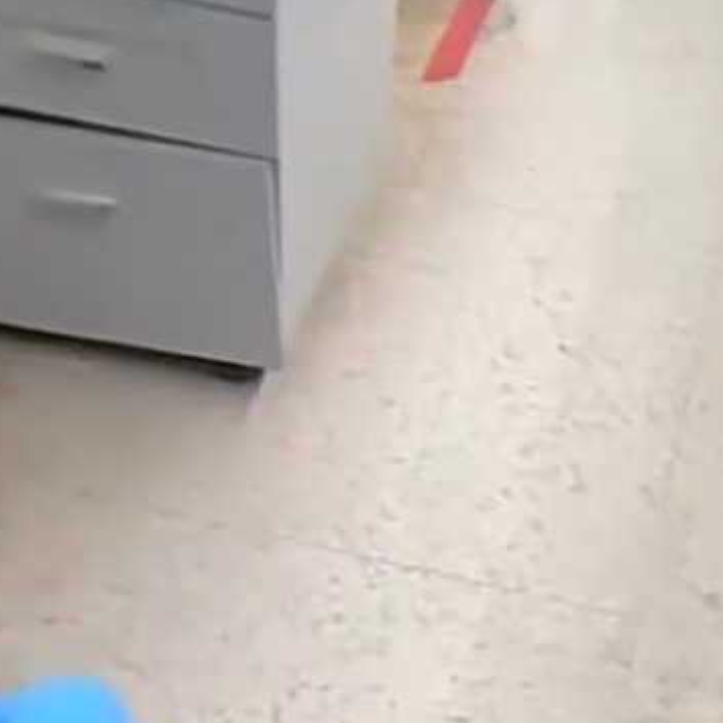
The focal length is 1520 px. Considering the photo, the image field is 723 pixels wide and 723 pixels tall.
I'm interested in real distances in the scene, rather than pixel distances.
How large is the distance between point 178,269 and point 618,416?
19.18 inches

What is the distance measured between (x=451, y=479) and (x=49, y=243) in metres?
0.472

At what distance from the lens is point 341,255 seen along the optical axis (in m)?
1.823

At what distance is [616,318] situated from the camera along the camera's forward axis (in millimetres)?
1748

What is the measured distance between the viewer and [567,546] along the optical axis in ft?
4.847

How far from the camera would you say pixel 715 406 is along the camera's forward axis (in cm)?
162.8

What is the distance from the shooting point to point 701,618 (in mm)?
1395

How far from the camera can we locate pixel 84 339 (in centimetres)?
164.5

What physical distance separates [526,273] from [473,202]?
160 millimetres

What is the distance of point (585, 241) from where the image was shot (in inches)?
74.35

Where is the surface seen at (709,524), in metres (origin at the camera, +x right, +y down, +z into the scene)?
(0.347, 0.162, 1.489)

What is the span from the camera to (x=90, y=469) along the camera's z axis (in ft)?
4.992

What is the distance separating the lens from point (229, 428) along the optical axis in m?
1.596

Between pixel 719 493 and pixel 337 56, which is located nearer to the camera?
pixel 719 493

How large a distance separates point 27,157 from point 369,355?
16.22 inches

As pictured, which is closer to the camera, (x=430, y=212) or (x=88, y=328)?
(x=88, y=328)

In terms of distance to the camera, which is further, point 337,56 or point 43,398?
point 337,56

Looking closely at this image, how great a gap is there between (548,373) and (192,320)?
39.3cm

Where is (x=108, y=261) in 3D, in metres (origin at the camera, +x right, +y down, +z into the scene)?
(-0.254, -0.101, 1.574)

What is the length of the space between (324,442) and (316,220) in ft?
1.217

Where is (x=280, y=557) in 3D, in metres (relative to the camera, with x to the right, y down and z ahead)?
(-0.077, 0.186, 1.450)
